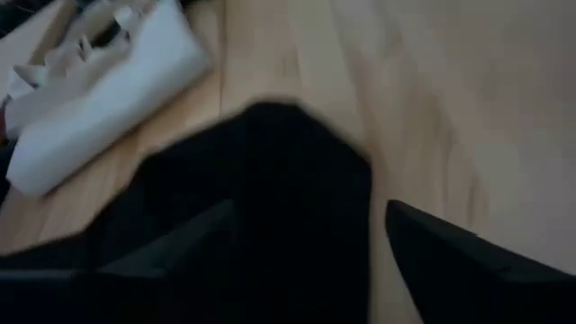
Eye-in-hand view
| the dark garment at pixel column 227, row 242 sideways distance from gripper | Left: 0.030 metres |
